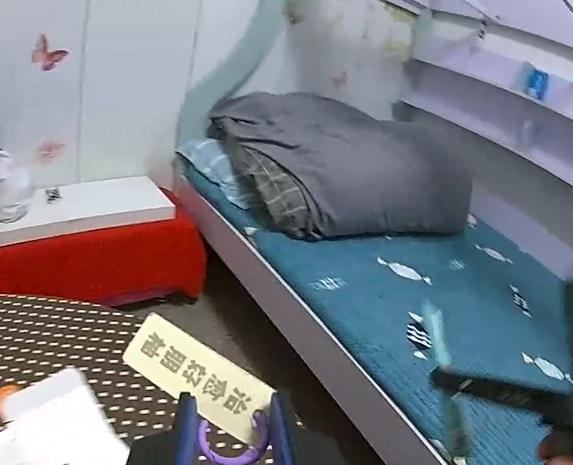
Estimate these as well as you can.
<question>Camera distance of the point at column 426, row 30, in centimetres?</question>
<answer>185.4 cm, roughly.</answer>
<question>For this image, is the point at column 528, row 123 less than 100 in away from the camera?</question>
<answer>yes</answer>
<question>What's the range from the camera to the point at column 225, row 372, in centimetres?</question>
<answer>Roughly 12.1 cm.</answer>
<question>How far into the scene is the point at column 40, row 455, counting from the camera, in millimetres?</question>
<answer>193 mm, roughly.</answer>
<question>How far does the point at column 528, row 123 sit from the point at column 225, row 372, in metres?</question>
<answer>roughly 1.743 m</answer>
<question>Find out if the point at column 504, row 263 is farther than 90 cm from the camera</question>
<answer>yes</answer>
